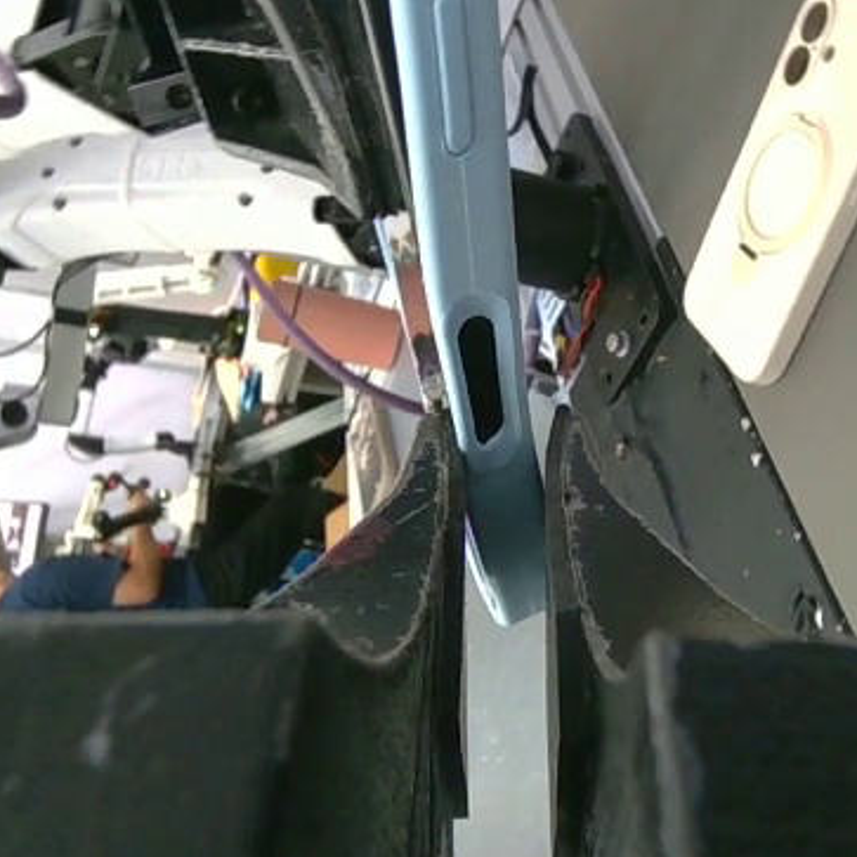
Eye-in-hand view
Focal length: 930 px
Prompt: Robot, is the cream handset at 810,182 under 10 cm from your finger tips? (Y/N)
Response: N

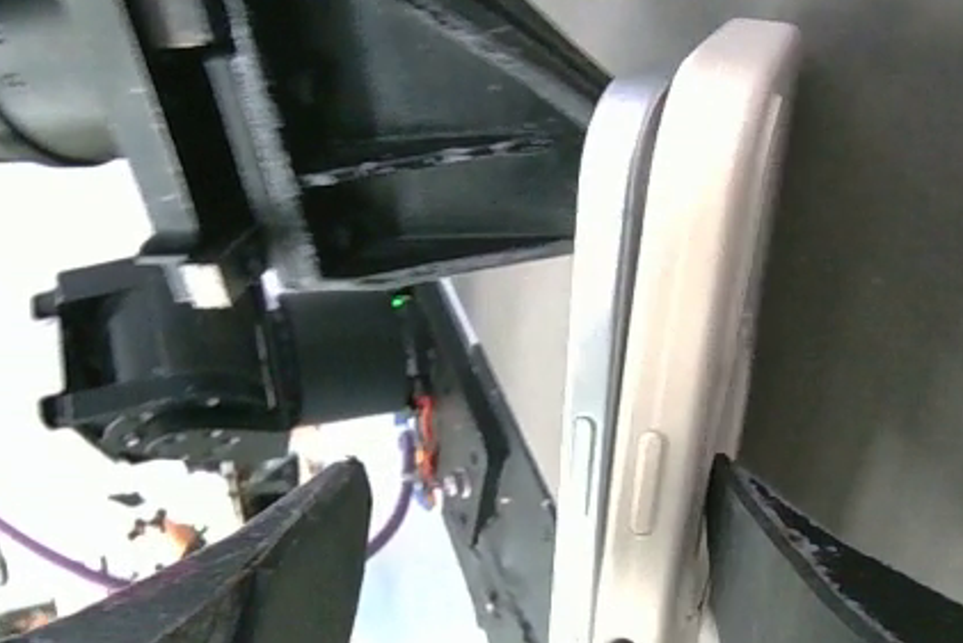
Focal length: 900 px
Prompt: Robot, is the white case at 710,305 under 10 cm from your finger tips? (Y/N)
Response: Y

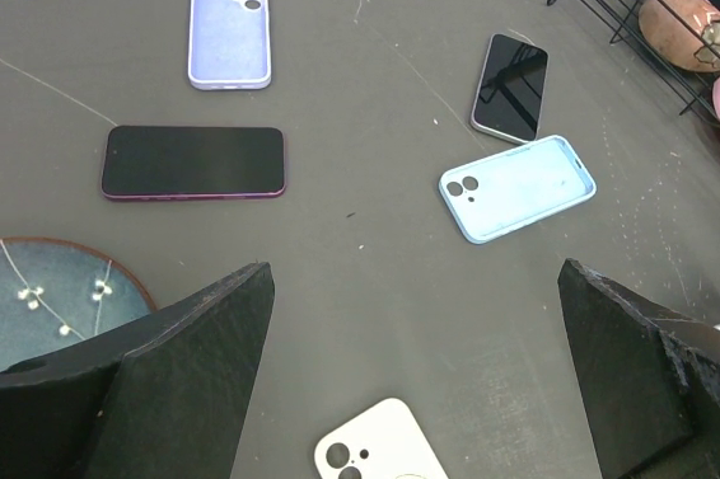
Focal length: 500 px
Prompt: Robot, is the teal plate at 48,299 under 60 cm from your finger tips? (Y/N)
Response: Y

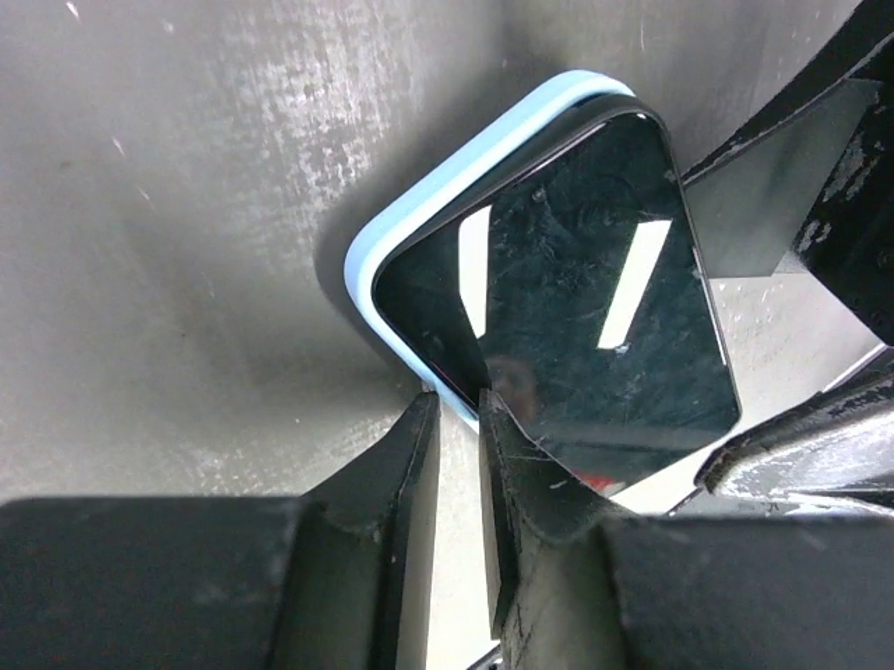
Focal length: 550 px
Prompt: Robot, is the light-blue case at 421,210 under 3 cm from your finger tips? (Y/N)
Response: N

